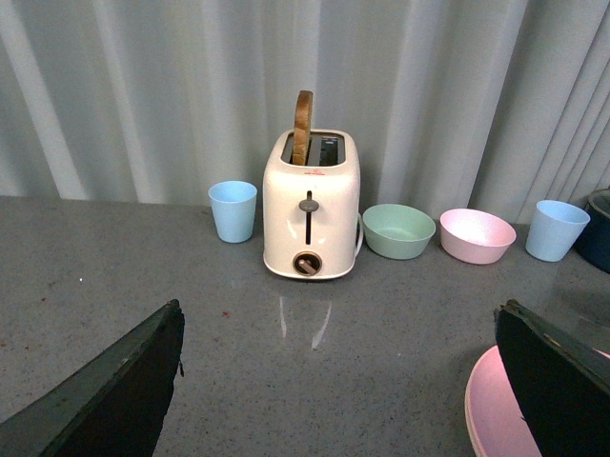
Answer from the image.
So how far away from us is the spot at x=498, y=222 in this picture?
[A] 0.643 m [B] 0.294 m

[A]

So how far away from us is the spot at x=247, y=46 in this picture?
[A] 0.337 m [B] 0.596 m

[B]

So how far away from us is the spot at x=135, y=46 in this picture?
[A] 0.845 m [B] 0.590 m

[B]

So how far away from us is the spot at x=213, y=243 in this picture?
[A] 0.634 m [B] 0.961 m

[A]

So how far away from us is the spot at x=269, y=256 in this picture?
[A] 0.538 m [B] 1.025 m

[A]

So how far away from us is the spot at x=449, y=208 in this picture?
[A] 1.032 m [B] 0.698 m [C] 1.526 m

[B]

